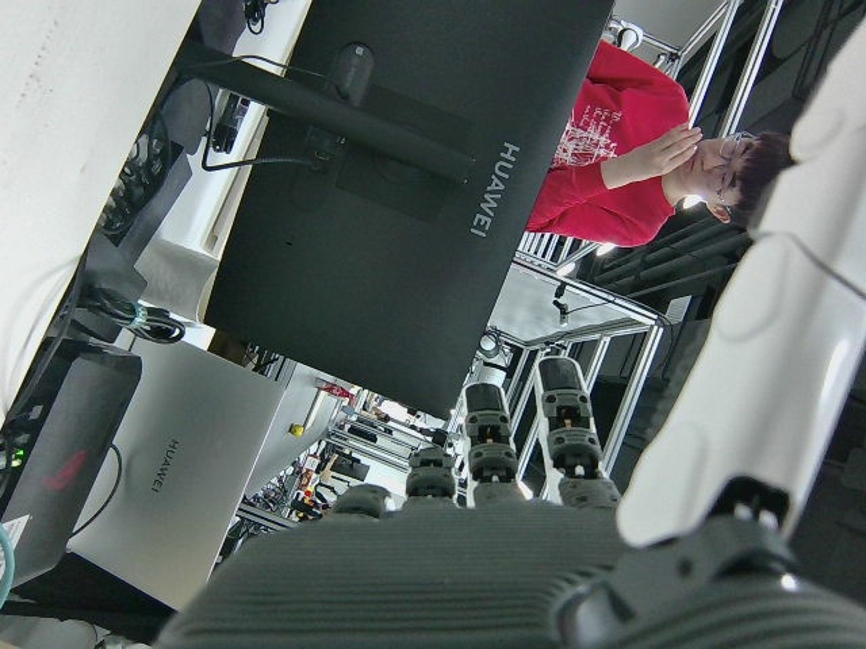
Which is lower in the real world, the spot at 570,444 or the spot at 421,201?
The spot at 421,201.

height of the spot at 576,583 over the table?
Approx. 27.9 cm.

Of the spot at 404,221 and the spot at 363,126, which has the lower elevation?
The spot at 363,126.

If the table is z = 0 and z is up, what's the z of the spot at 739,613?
Approx. 28.9 cm.

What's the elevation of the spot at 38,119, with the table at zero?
Approx. 0.0 cm.

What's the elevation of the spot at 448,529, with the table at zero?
Approx. 26.3 cm.

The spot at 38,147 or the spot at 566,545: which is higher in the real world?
The spot at 566,545.

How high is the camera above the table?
Approx. 24.2 cm.

